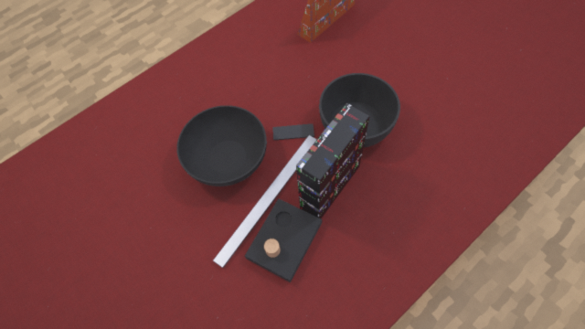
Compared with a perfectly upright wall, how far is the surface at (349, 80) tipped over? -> 6 degrees
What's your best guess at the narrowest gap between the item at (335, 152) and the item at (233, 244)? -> 4 cm
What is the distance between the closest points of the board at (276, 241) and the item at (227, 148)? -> 6 cm
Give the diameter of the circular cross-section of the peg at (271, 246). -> 2 cm
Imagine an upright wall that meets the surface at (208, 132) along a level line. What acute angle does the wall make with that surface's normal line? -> 39 degrees
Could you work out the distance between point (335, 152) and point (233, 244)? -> 23 cm
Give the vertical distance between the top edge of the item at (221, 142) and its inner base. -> 5 cm
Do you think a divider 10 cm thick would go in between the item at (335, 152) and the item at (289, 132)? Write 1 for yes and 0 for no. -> 0
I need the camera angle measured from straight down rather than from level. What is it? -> 27 degrees
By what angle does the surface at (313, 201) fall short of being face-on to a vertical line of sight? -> 90 degrees
